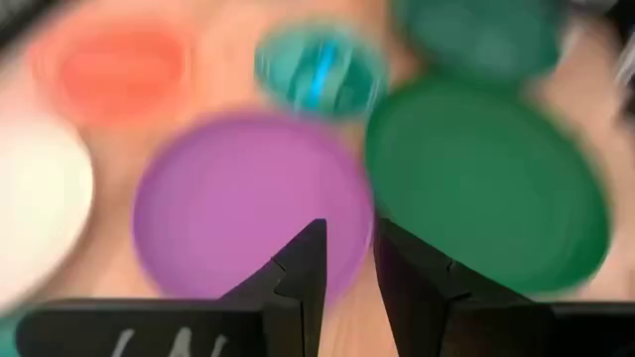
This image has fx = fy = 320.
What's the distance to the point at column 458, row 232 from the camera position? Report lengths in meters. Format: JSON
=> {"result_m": 0.276}
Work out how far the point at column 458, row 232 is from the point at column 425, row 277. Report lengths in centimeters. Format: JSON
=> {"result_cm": 23.3}
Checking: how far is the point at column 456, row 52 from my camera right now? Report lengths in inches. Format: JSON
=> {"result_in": 14.6}
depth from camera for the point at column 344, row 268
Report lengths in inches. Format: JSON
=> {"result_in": 10.3}
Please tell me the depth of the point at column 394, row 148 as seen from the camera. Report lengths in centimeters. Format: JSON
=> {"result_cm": 30.5}
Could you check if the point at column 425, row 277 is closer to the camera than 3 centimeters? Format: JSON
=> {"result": false}
